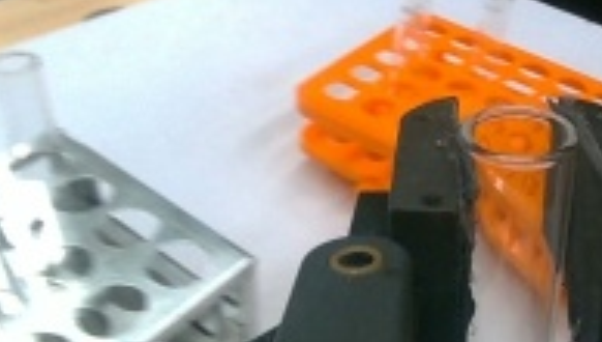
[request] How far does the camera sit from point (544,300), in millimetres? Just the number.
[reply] 88
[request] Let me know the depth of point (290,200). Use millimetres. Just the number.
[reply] 350
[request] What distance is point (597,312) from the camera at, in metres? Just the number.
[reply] 0.076
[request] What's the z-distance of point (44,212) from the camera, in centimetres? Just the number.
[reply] 23.7
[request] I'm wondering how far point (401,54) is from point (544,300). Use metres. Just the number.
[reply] 0.293
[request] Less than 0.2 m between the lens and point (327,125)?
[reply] no
